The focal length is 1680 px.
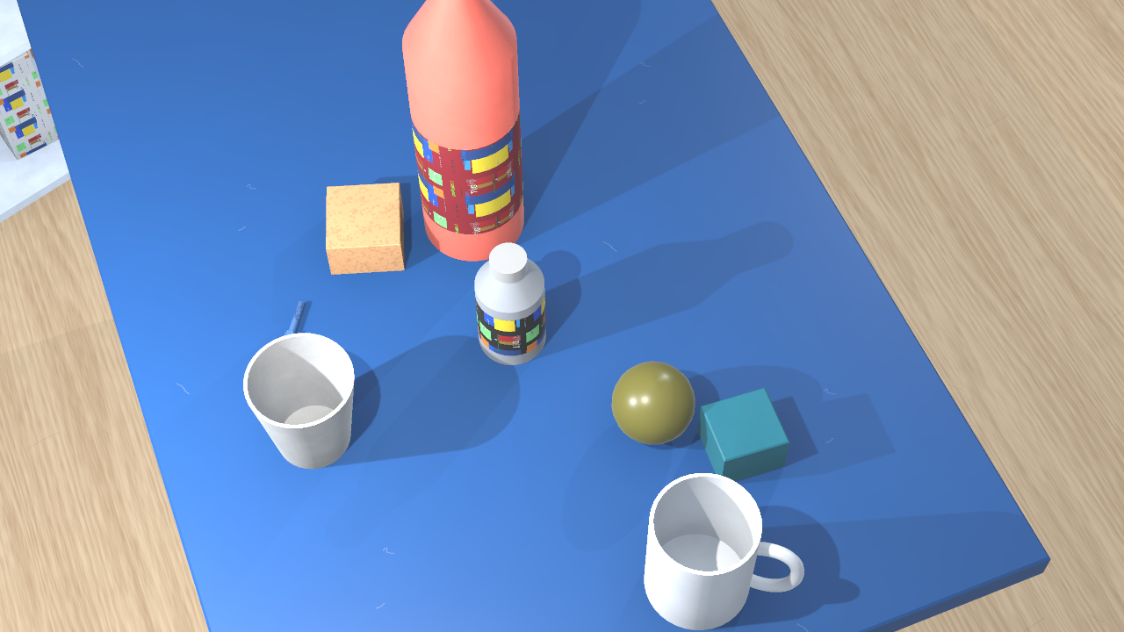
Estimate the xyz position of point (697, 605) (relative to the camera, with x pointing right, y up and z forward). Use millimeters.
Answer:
(100, -213, 1233)

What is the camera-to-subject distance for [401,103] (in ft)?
5.100

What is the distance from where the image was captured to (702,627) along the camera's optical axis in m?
1.268

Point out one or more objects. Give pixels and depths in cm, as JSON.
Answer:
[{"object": "mug", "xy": [708, 541], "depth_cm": 130.9}, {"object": "bolt", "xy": [295, 319], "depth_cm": 141.8}]

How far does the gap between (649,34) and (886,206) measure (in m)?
0.917

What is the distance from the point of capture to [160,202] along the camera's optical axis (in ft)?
4.902

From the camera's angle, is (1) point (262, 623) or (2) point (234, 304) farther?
(2) point (234, 304)

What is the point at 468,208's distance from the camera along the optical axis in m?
1.393

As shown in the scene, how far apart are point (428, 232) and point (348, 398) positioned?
23.3cm

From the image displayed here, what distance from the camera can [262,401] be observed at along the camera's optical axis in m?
1.323

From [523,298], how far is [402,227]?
0.594 ft

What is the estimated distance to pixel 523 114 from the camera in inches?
60.88

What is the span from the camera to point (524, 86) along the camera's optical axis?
61.60 inches

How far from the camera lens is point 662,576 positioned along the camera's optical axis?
1223 millimetres

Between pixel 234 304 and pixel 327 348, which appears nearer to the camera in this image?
pixel 327 348

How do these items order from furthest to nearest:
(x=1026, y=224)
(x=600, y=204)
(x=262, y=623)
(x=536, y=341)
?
(x=1026, y=224) → (x=600, y=204) → (x=536, y=341) → (x=262, y=623)

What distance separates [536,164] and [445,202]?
149 mm

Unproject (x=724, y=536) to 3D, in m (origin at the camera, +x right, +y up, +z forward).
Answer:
(0.126, -0.171, 1.301)
